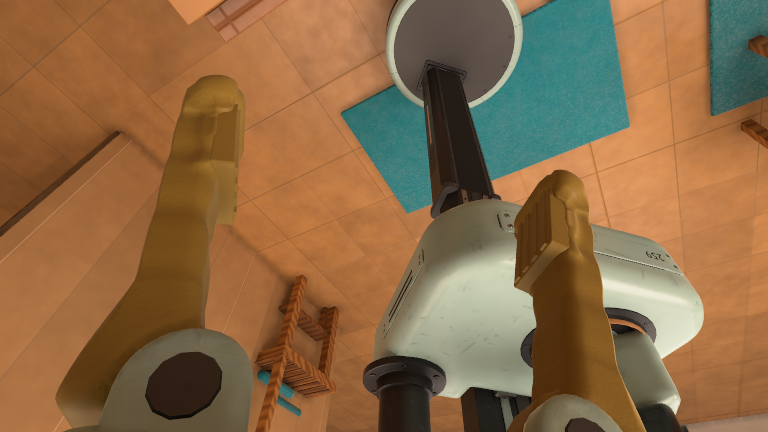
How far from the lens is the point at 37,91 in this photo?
1.543m

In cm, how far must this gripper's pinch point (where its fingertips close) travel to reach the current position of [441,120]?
83.3

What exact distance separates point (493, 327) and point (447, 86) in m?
0.902

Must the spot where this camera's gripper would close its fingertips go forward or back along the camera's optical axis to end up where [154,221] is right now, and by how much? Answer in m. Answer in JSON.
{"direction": "back", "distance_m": 0.059}

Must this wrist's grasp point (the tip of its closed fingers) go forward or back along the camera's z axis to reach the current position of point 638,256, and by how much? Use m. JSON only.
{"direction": "forward", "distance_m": 0.191}

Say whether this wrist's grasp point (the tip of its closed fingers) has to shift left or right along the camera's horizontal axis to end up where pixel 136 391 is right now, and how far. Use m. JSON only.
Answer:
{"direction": "left", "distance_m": 0.036}

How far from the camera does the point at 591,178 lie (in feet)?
5.602

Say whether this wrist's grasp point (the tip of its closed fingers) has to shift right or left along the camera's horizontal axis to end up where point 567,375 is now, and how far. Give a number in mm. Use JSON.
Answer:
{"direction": "right", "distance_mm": 34}

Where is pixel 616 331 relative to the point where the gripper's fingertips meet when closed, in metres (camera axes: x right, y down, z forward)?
(0.204, 0.123, 0.206)

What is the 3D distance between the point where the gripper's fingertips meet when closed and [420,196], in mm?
1660

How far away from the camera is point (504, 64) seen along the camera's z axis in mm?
1204

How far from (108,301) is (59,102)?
881 millimetres

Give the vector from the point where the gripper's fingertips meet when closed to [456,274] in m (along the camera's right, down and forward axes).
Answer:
(0.054, 0.066, 0.167)

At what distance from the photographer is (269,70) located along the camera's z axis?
4.753 feet

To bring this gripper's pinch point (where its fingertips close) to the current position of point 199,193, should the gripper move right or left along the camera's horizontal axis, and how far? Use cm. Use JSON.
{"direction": "left", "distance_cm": 4.4}

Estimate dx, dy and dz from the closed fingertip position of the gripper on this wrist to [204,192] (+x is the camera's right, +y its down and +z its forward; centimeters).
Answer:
(-4.4, 1.4, -4.9)

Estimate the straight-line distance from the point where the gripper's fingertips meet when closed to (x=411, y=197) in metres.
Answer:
1.662

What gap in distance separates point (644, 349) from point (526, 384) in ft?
0.435

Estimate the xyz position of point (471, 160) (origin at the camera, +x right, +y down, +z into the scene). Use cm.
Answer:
(18.7, -11.9, 81.4)

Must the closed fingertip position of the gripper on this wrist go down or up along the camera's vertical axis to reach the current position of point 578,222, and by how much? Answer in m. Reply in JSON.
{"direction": "down", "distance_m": 0.022}
